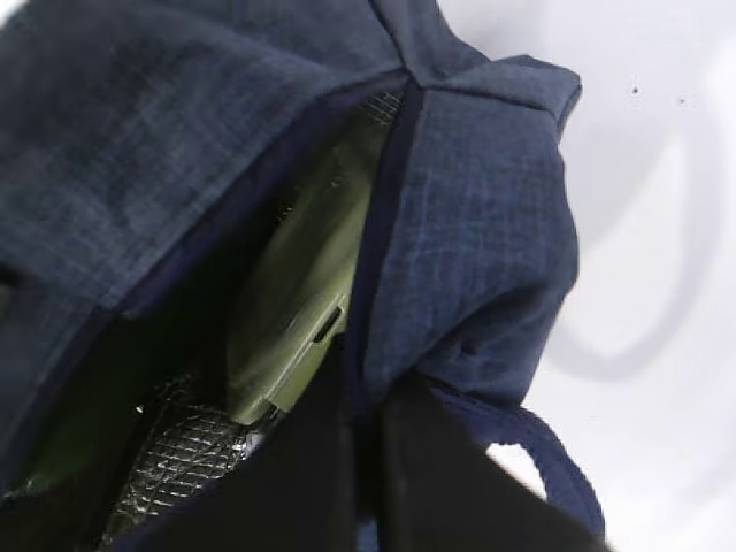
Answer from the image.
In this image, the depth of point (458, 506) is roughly 6.3 centimetres.
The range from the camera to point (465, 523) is 5.9 centimetres.
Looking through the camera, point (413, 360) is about 9.9 centimetres away.
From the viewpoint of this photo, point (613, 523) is 31.8 centimetres away.
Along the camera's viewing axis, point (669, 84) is 29.4 centimetres out.
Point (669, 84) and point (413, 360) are 26.7 centimetres apart.
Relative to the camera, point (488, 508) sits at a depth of 6.2 centimetres.
